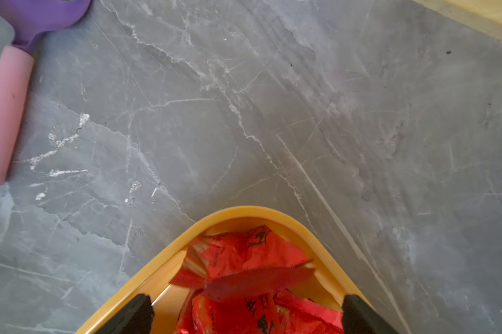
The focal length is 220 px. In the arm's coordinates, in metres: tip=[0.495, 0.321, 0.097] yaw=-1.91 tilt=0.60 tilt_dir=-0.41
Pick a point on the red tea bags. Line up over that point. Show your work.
Red tea bags: pixel (249, 322)
Spot straight below the gripper: (240, 262)
Gap right in the image ≈ 0.003 m
Gap up in the image ≈ -0.019 m
Image right, in the arm's axes = (cos(yaw), sin(yaw)) = (cos(-1.91), sin(-1.91)) = (-0.333, -0.943)
Image up, in the arm's axes = (-sin(yaw), cos(yaw)) = (0.943, -0.333)
Move = gap right · image right + gap up · image up = 0.003 · (-0.333, -0.943) + (-0.019) · (0.943, -0.333) = (-0.019, 0.003) m
New position = tip + move = (0.495, 0.321) + (-0.019, 0.003) = (0.476, 0.324) m
Length of the move = √((-0.019)² + 0.003²) = 0.019 m
Lined up before moving (within 0.02 m)? 0.019 < 0.02, so yes
